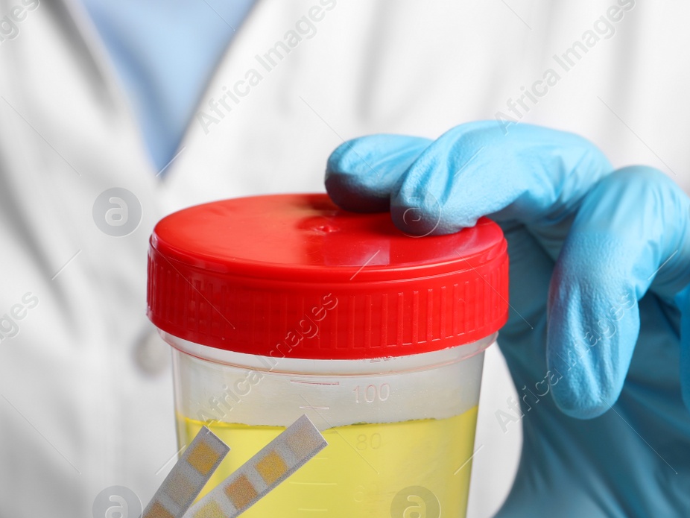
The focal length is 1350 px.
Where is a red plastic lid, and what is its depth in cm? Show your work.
Position in the image: (322, 279)
Edges: (150, 268), (504, 290)
Span in the image = sqrt((504 - 150)^2 + (290 - 268)^2) = 355 px
Real span ≈ 6.4 cm
Distance = focal length * real span / span in the image = 1350 * 6.4 / 355 = 24.3 cm
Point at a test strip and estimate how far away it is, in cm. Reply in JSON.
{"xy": [229, 502], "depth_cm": 24.4}
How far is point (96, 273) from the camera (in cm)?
35.1
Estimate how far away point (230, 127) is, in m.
0.35
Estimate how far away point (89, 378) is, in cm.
35.0
